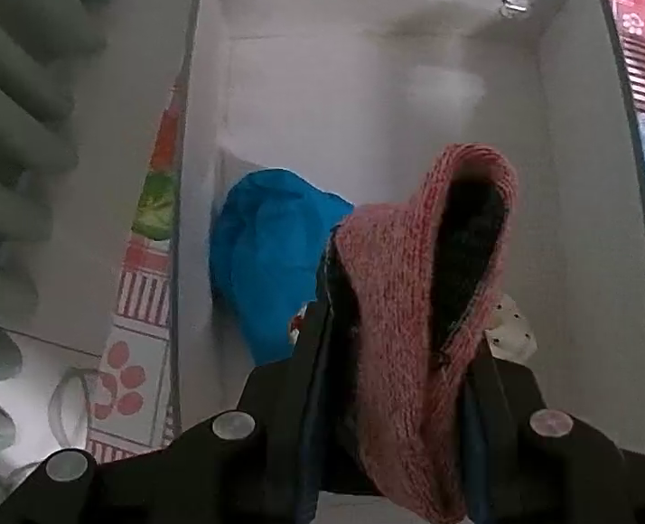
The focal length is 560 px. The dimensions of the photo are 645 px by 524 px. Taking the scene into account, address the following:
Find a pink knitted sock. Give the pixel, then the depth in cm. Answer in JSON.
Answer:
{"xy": [430, 287], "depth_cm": 9.3}

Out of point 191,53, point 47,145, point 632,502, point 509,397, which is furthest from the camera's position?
point 47,145

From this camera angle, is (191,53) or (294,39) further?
(294,39)

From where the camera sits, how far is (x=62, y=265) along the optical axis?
889 millimetres

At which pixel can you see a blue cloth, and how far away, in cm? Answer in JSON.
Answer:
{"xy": [267, 260], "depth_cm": 25.7}

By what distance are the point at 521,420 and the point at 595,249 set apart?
0.706 feet

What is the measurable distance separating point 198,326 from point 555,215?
210mm

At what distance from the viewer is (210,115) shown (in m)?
0.272

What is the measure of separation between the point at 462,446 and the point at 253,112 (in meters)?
0.264

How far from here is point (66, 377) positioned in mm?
864

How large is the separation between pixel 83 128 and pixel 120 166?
108 mm

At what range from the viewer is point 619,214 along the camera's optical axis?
0.236m

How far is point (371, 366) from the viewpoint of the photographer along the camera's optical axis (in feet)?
0.312

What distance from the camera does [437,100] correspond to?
12.46 inches

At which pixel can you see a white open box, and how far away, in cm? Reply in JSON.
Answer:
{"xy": [593, 107], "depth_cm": 25.4}

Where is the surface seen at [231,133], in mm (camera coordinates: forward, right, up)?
(313, -54, 73)

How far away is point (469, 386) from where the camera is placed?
0.297ft

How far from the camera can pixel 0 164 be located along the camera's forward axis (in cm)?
76.7

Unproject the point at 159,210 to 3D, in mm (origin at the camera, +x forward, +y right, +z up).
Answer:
(307, -93, 27)

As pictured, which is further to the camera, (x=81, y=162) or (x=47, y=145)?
(x=81, y=162)
